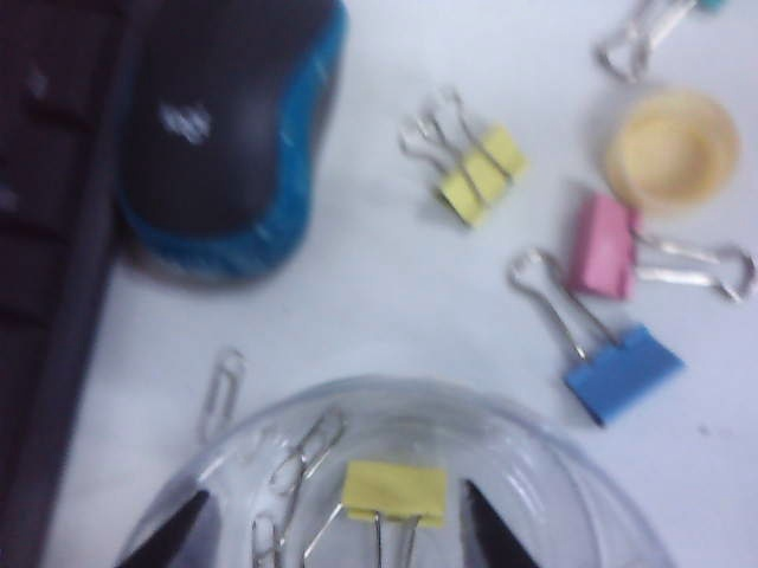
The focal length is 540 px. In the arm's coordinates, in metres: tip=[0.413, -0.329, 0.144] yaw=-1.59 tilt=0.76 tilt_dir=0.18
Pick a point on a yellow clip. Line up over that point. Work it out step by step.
Yellow clip: pixel (398, 491)
Spot straight below the gripper: (389, 472)
Gap right in the picture: about 0.002 m
Gap up in the picture: about -0.004 m
Picture right, in the arm's axes = (cos(yaw), sin(yaw)) = (cos(-1.59), sin(-1.59)) = (-0.019, -1.000)
Picture up, in the arm's axes = (-sin(yaw), cos(yaw)) = (1.000, -0.019)
Move = gap right * picture right + gap up * picture up = 0.002 * (-0.019, -1.000) + (-0.004) * (1.000, -0.019) = (-0.004, -0.002) m
Goal = tip + move = (0.413, -0.329) + (-0.004, -0.002) = (0.409, -0.331) m
Distance to move = sqrt((-0.004)^2 + (-0.002)^2) = 0.004 m
Lined up to begin with (within 0.02 m)? 0.004 < 0.02, so yes
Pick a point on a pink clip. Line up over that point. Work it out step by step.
Pink clip: pixel (604, 247)
Spot straight below the gripper: (389, 472)
Gap right in the picture: about 0.058 m
Gap up in the picture: about 0.060 m
Picture right, in the arm's axes = (cos(yaw), sin(yaw)) = (cos(-1.59), sin(-1.59)) = (-0.019, -1.000)
Picture up, in the arm's axes = (-sin(yaw), cos(yaw)) = (1.000, -0.019)
Move = gap right * picture right + gap up * picture up = 0.058 * (-0.019, -1.000) + 0.060 * (1.000, -0.019) = (0.059, -0.059) m
Goal = tip + move = (0.413, -0.329) + (0.059, -0.059) = (0.472, -0.388) m
Distance to move = sqrt(0.059^2 + (-0.059)^2) = 0.083 m
Lined up to begin with (within 0.02 m)? 0.083 >= 0.02, so no
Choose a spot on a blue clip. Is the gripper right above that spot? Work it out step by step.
Blue clip: pixel (611, 379)
Spot straight below the gripper: (389, 472)
Gap right in the picture: about 0.058 m
Gap up in the picture: about 0.026 m
Picture right, in the arm's axes = (cos(yaw), sin(yaw)) = (cos(-1.59), sin(-1.59)) = (-0.019, -1.000)
Picture up, in the arm's axes = (-sin(yaw), cos(yaw)) = (1.000, -0.019)
Move = gap right * picture right + gap up * picture up = 0.058 * (-0.019, -1.000) + 0.026 * (1.000, -0.019) = (0.025, -0.058) m
Goal = tip + move = (0.413, -0.329) + (0.025, -0.058) = (0.438, -0.387) m
Distance to move = sqrt(0.025^2 + (-0.058)^2) = 0.063 m
Lined up (within 0.02 m)? 0.063 >= 0.02, so no
